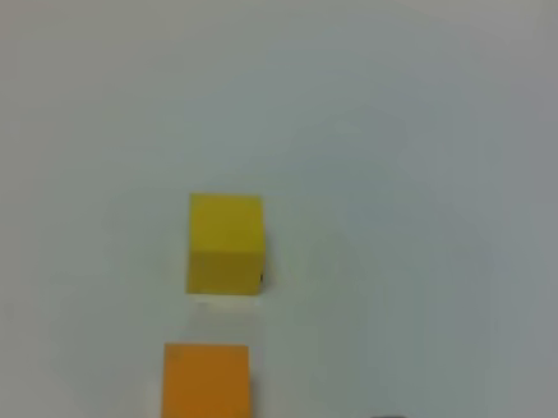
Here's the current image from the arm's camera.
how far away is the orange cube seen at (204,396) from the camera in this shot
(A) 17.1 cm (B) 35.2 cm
(B) 35.2 cm
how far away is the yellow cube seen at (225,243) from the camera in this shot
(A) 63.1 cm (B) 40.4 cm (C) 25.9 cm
(B) 40.4 cm
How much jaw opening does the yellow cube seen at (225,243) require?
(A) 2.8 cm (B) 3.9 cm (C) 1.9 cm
(B) 3.9 cm
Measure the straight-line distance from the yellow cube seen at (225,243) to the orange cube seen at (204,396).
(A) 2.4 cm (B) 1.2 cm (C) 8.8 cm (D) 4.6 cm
(C) 8.8 cm
